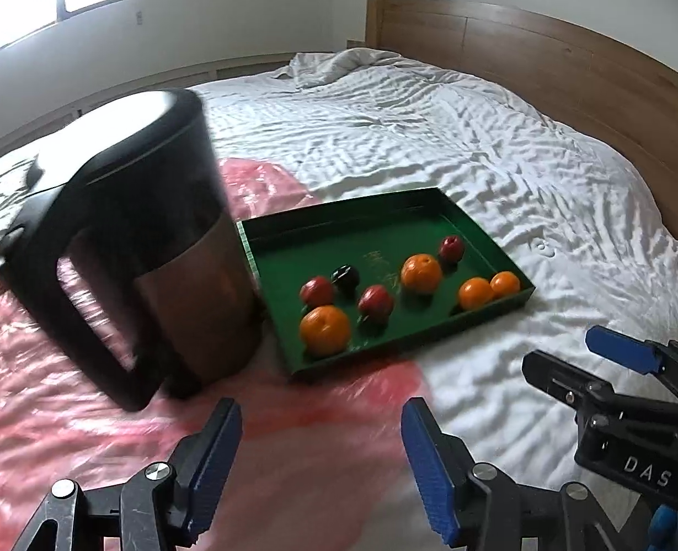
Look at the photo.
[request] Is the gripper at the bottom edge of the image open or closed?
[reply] The gripper is open.
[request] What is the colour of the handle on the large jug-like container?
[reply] Black
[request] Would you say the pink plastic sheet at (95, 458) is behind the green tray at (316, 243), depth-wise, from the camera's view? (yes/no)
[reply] No.
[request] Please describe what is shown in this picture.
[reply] The picture shows a green tray holding orange, red and dark round fruit-like items on a bed with rumpled white bedding and a pink covering, beside a large dark jug-like container with a handle, with robot gripper fingers in the foreground.
